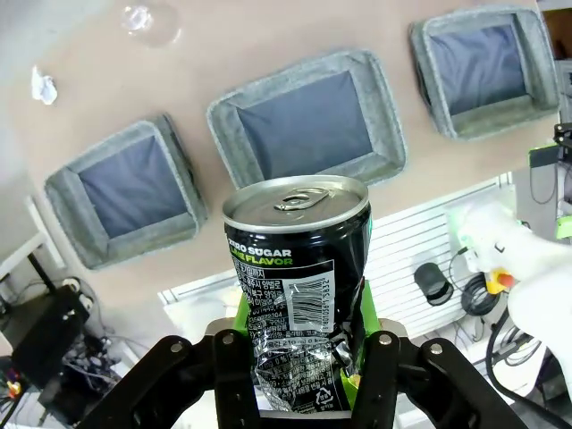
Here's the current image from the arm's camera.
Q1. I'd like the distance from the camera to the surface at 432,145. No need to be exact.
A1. About 58 centimeters from the camera.

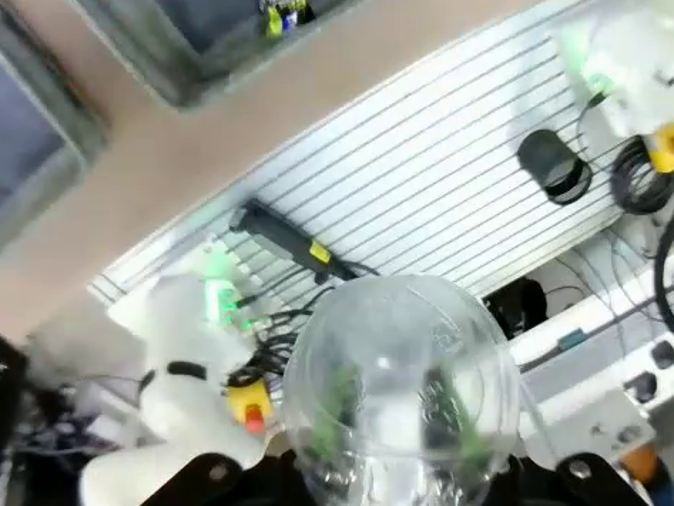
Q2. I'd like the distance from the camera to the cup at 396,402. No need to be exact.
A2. About 10 centimeters from the camera.

